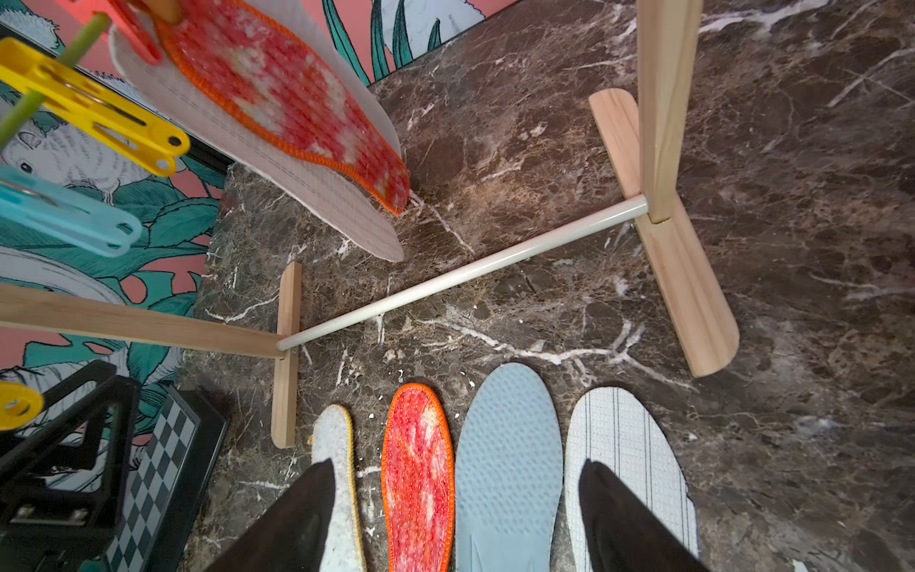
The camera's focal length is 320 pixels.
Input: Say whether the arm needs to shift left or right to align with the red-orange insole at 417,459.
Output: left
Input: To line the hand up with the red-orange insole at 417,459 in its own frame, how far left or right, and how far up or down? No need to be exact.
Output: 3 cm left, then 16 cm down
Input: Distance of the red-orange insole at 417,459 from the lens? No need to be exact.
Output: 28 cm
